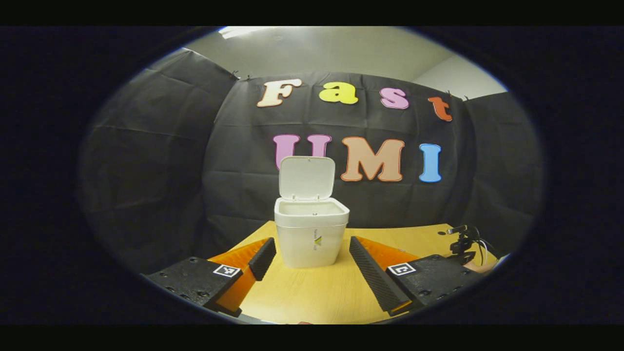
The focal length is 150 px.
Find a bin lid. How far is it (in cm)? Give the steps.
Position in the image: (306, 171)
Edges: (279, 177), (334, 177)
Apparent span = 334 − 279 = 55 px
Real span ≈ 19.1 cm
Depth = focal length × real span / apparent span = 150 × 19.1 / 55 = 52.1 cm
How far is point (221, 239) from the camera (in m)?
0.821
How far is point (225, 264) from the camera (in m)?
0.077
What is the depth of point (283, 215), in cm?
36.8
